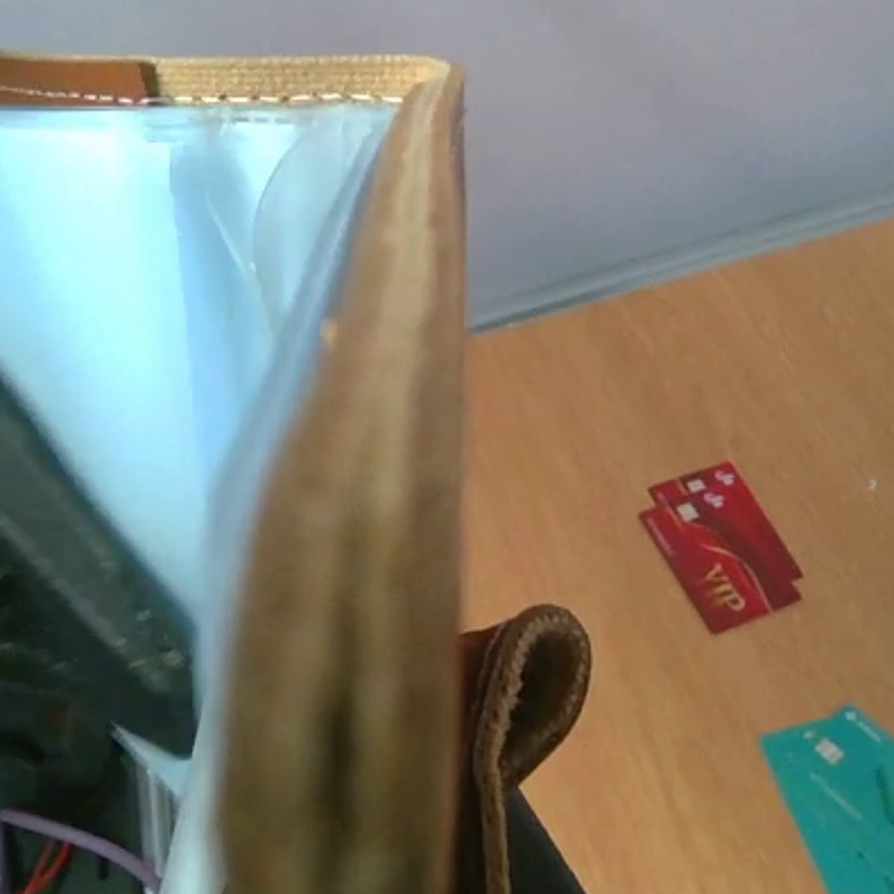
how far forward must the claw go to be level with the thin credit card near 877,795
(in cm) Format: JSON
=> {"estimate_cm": 23.8}
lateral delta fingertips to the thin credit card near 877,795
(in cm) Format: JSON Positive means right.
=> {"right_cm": 22.2}
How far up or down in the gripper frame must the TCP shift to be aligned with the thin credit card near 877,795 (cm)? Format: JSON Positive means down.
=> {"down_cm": 23.8}
